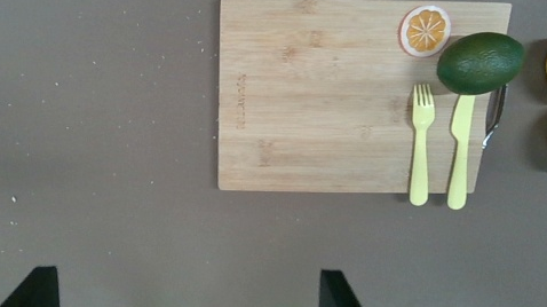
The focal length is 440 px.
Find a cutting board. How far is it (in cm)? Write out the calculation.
Location: (317, 76)
Edge pixels: (362, 191), (365, 0)
Span in pixels = √((365 − 362)² + (191 − 0)²) = 191 px
True span ≈ 23.5 cm
Distance = focal length × true span / span in pixels = 440 × 23.5 / 191 = 54.1 cm
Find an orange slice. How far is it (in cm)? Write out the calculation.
Location: (427, 24)
Edge pixels: (399, 31), (450, 31)
Span in pixels = 450 − 399 = 51 px
True span ≈ 5.7 cm
Distance = focal length × true span / span in pixels = 440 × 5.7 / 51 = 49.2 cm
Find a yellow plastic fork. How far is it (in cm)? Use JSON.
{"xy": [423, 111], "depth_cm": 51.7}
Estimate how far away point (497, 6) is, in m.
0.493
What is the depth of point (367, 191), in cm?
56.2
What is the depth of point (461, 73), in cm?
46.6
